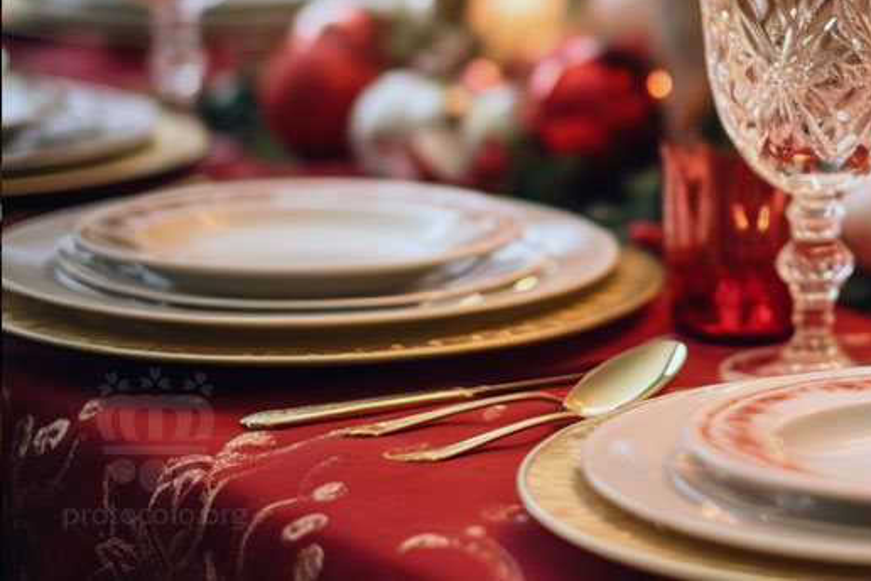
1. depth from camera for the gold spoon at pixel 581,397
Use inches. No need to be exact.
About 42 in from the camera.
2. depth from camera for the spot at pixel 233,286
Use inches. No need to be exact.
About 45 in from the camera.
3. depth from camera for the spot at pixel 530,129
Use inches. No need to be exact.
About 57 in from the camera.
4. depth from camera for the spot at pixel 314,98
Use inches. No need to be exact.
About 61 in from the camera.
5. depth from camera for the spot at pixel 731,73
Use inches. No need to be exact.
About 43 in from the camera.
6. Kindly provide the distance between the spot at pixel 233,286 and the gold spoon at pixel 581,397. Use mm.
Best guess: 168 mm.
